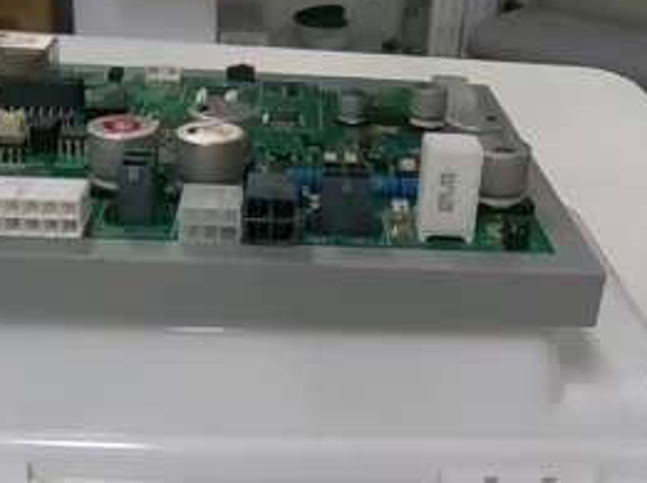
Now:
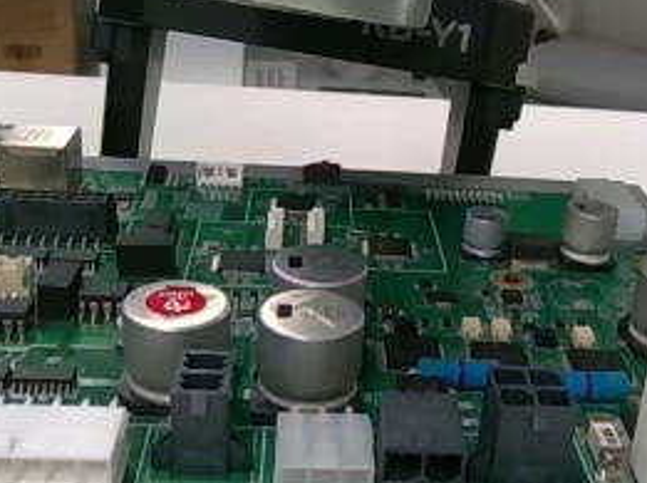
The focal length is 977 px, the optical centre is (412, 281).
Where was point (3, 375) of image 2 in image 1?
[9, 173]
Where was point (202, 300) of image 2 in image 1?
[139, 125]
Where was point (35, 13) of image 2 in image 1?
out of view
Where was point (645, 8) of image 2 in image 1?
out of view
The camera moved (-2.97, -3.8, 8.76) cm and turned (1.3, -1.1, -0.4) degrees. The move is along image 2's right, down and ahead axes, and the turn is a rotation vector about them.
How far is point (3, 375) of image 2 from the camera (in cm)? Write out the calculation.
Same point in image 1: (9, 173)
Lens distortion: small
With the camera's turn undone = (9, 173) rotated by (-1.3, 1.1, 0.4) degrees = (32, 193)
Disparity in y = 193 - 375 = -182 px
Pixels from centre = 193 - 281 = -88 px
Depth = (focal length * move down - pixels from centre * move ahead) / disparity = (977 * (-3.8) - (-88) * 8.76) / (-182) = (-3712.6 - (-770.88)) / (-182) = -2941.72 / (-182) = 16.2 cm
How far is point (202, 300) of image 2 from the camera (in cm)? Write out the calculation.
Same point in image 1: (139, 125)
Lens distortion: small
With the camera's turn undone = (139, 125) rotated by (-1.3, 1.1, 0.4) degrees = (161, 147)
Disparity in y = 147 - 300 = -153 px
Pixels from centre = 147 - 281 = -134 px
Depth = (focal length * move down - pixels from centre * move ahead) / disparity = (977 * (-3.8) - (-134) * 8.76) / (-153) = (-3712.6 - (-1173.84)) / (-153) = -2538.76 / (-153) = 16.6 cm
